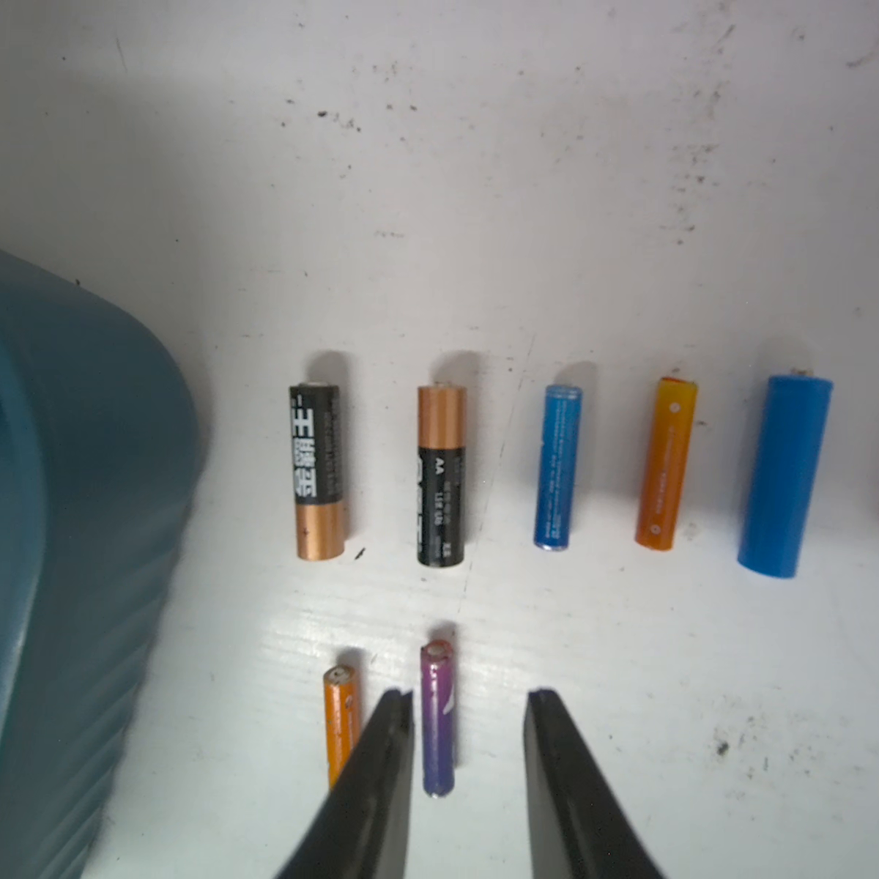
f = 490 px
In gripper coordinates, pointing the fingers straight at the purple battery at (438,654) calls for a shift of 1 cm left and 3 cm down.
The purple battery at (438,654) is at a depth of 15 cm.
